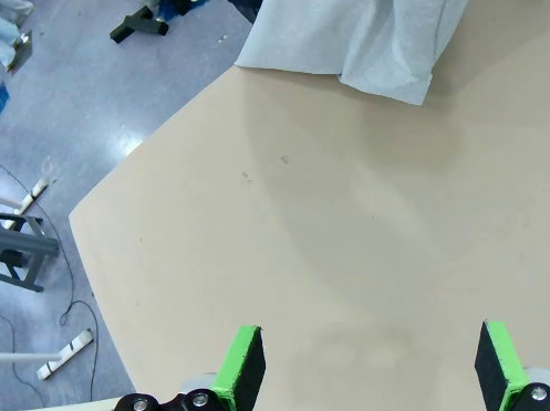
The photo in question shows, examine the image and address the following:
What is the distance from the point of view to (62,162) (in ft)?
6.677

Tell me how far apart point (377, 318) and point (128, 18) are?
216.4cm

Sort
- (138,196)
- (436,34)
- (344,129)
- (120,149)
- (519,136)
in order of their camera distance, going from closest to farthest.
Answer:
(436,34) → (519,136) → (344,129) → (138,196) → (120,149)

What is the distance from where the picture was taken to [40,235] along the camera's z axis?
1.831 metres

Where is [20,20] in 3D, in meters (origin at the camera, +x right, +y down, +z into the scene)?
(-2.290, -1.621, 2.768)

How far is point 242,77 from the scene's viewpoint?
0.570 m

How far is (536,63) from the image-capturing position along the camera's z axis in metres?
0.411

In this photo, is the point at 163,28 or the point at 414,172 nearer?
the point at 414,172

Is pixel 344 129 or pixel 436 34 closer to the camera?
pixel 436 34

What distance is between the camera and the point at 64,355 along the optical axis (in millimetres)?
1700

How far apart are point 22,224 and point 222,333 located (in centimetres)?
193.6

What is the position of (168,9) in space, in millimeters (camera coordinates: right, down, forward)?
(-605, -1085, 1988)

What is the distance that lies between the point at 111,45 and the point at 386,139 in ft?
7.139

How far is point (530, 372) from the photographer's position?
87 millimetres

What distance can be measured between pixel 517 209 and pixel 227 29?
5.641ft

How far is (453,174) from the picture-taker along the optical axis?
428 mm

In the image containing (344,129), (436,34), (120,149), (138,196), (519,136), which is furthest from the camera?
(120,149)

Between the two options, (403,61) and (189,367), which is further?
(189,367)

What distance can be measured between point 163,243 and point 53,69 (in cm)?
243.1

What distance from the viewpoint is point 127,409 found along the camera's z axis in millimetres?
89

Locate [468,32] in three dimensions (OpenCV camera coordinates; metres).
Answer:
(0.255, -0.232, 0.454)

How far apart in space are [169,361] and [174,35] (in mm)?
1826

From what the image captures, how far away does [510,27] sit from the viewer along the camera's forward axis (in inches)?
17.04
